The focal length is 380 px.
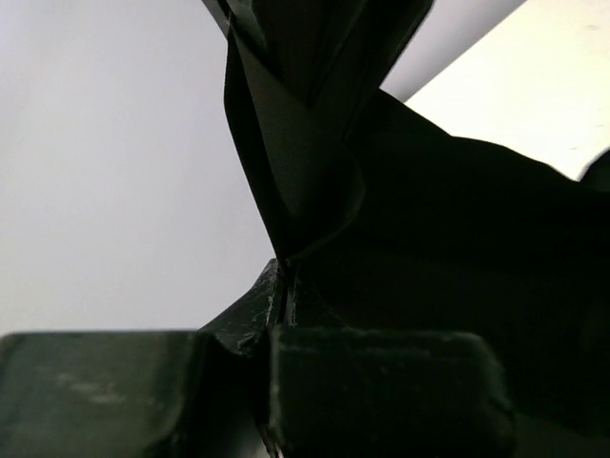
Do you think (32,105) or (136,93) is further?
(136,93)

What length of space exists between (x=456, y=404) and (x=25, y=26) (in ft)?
2.198

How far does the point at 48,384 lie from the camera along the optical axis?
0.102 ft

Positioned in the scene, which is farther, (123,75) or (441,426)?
(123,75)

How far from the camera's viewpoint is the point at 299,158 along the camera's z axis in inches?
4.91

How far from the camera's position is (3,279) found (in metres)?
0.421

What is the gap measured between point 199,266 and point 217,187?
124 mm

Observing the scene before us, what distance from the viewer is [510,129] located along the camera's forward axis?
490 mm

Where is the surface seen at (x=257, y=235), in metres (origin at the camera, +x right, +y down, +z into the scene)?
(-0.072, 0.004, 0.573)

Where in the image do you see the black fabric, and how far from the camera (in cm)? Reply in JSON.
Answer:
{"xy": [305, 172], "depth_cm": 12.7}

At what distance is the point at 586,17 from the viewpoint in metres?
0.436

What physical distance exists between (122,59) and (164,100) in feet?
0.268

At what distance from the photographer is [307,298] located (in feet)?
0.344

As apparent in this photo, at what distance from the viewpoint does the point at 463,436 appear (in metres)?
0.029

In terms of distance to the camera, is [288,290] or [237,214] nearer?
[288,290]

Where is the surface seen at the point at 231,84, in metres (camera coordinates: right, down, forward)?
(-0.023, -0.046, 0.115)

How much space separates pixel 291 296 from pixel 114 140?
50.2 centimetres

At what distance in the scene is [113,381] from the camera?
0.103ft
